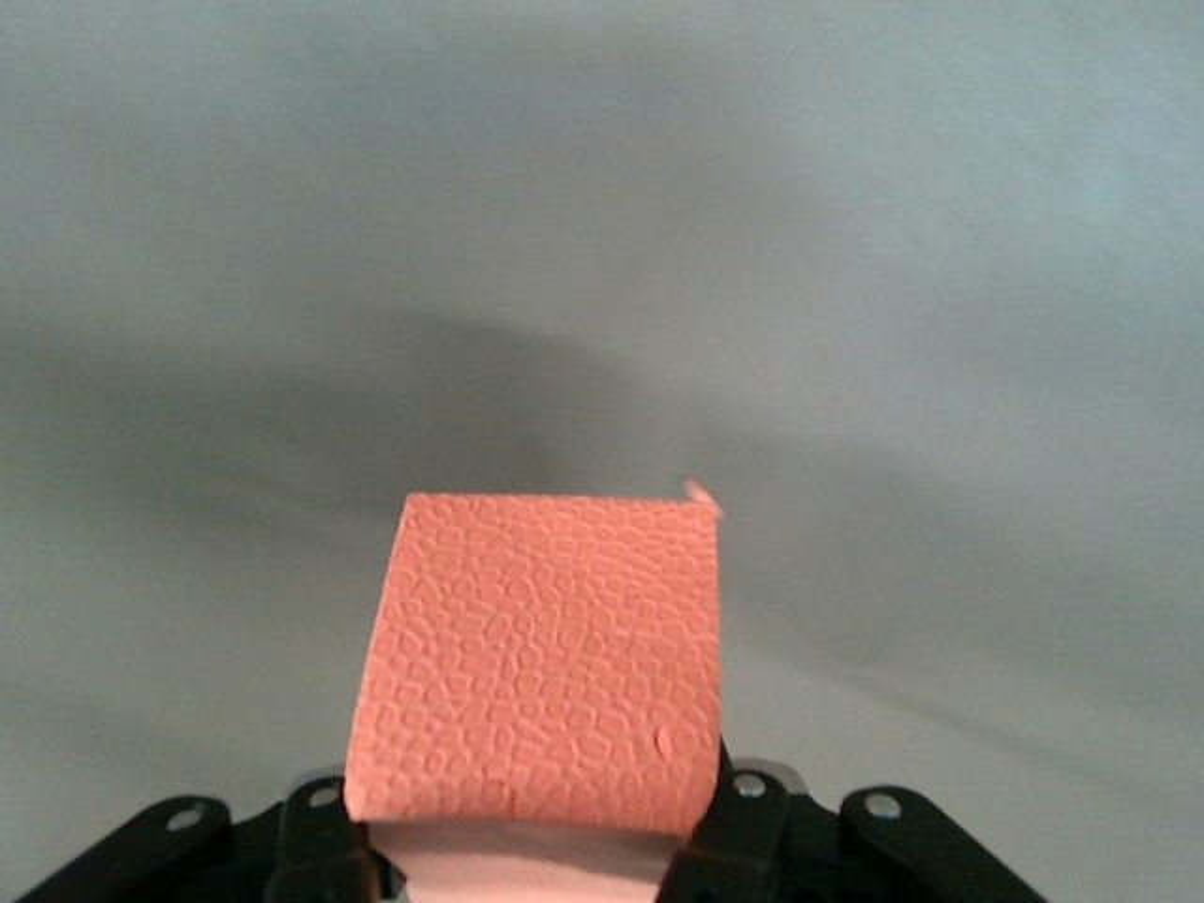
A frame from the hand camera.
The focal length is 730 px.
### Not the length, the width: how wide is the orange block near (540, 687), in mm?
About 56 millimeters.

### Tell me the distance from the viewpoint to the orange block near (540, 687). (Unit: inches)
About 4.5 inches.

